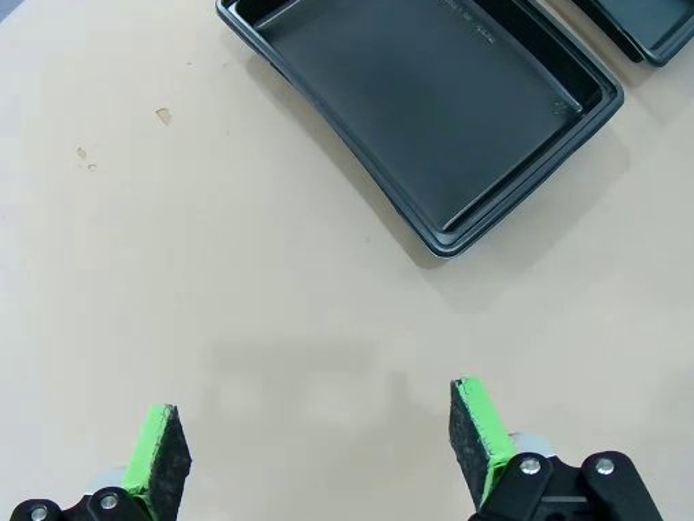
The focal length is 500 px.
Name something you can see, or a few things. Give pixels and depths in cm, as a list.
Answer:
- tabletop [96,263]: 25.7 cm

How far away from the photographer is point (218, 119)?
26.5cm

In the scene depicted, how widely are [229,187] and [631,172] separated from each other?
227 millimetres

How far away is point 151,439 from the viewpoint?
114 mm

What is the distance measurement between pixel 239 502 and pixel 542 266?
200mm

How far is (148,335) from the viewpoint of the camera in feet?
0.818

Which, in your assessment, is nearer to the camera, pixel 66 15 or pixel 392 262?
pixel 392 262

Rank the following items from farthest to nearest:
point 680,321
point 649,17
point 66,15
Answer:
point 66,15 → point 649,17 → point 680,321

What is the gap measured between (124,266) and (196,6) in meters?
0.170

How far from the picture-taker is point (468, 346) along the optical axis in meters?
0.241

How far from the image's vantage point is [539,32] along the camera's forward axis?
0.242 m

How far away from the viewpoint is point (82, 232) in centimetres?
26.0

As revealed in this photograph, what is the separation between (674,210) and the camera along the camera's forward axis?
24.5 cm

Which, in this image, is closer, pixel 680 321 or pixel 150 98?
pixel 680 321

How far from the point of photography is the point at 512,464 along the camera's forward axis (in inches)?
3.75

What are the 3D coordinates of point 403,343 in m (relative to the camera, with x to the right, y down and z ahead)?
(0.028, 0.041, 0.243)

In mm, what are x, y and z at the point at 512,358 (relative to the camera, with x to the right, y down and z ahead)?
(84, 50, 239)

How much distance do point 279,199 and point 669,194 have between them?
226 mm
